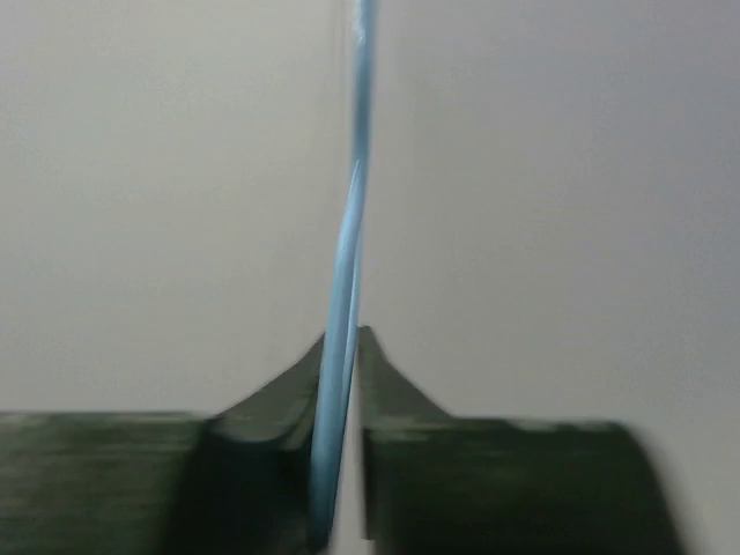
Give me the depth of point (x=643, y=261). 0.411 metres
What is the true 3D distance from point (x=636, y=390) to point (x=591, y=175)? 0.198 metres
Point (x=34, y=219) and point (x=729, y=317): which one is nearer to the camera? point (x=34, y=219)
